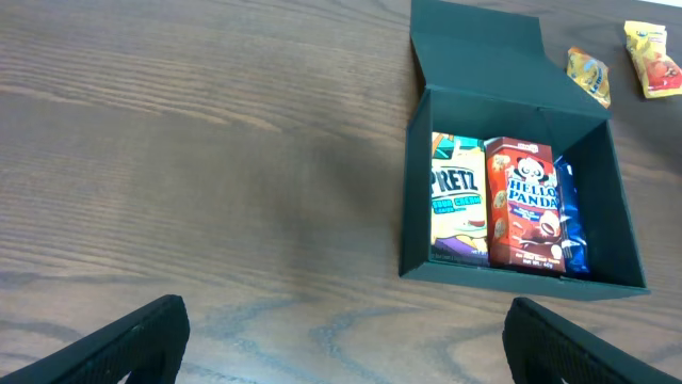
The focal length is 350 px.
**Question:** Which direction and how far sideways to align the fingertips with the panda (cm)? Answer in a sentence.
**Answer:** The left-right offset of the panda with respect to the end effector is 19.4cm to the right.

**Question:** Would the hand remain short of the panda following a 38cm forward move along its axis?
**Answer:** Nope

